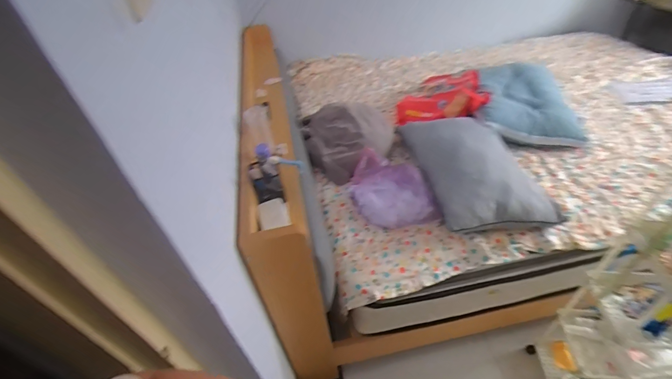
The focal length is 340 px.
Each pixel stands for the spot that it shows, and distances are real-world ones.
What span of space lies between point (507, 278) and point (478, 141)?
1.607 feet

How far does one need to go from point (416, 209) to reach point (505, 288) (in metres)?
0.382

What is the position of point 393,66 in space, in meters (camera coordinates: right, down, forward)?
(0.334, -0.713, 1.956)

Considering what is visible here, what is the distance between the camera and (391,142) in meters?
1.349

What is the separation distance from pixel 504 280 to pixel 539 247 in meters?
0.148

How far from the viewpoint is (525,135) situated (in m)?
1.321

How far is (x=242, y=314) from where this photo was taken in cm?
113.1

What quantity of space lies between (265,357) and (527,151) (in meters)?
1.272

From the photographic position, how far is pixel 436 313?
1129 millimetres

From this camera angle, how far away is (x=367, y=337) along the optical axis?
117.6 centimetres

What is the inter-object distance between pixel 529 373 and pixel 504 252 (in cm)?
62.3

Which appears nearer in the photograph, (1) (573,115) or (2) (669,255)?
(2) (669,255)

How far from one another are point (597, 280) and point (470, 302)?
356mm

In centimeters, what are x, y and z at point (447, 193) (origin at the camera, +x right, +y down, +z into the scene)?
(35.3, 1.3, 107.0)

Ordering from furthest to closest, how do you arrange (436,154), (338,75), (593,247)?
(338,75) > (436,154) > (593,247)

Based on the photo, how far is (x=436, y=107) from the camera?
4.783ft

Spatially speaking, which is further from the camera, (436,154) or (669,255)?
(436,154)

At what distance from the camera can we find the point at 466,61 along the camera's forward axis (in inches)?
77.99

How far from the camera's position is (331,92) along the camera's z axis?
1.809 m

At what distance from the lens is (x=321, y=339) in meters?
1.075

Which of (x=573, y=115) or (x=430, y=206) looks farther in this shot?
(x=573, y=115)

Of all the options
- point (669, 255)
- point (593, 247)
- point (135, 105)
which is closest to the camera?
point (135, 105)

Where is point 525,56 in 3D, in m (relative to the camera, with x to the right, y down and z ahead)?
(1.122, -0.788, 1.994)
